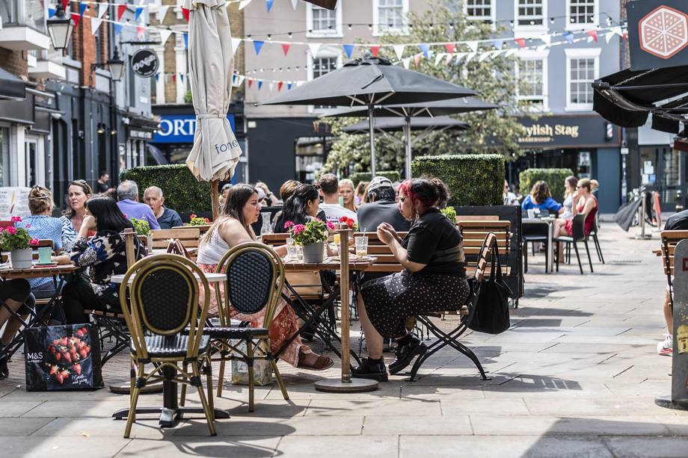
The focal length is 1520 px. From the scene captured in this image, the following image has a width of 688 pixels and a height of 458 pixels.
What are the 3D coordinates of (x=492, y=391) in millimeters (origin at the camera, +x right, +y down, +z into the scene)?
(988, 1085, 10138)

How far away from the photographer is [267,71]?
184ft

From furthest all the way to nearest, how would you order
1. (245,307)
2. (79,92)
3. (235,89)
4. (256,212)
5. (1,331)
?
(235,89) → (79,92) → (1,331) → (256,212) → (245,307)

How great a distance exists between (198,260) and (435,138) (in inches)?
1372

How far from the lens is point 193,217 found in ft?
61.6

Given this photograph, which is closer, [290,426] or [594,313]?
[290,426]

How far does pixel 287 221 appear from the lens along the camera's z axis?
44.4 feet

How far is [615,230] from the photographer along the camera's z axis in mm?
42882

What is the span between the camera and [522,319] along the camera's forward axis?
16071mm

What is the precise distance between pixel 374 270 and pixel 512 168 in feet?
151

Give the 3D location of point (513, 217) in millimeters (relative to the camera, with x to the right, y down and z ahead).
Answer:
(1968, -139, 17701)

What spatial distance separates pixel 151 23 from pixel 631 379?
50.7 m

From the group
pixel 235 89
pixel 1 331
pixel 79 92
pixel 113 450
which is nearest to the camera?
pixel 113 450

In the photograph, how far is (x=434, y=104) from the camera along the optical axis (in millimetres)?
24949

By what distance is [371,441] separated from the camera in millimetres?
8056

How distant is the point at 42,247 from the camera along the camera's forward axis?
1168 cm

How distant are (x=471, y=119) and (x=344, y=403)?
36.3 metres

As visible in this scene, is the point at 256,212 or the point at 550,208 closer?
the point at 256,212

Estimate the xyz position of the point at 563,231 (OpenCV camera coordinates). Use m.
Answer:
(3.64, 0.04, 25.29)

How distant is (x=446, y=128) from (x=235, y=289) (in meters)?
22.7

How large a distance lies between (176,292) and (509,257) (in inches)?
383

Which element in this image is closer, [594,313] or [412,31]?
[594,313]

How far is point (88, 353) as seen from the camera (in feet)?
34.8
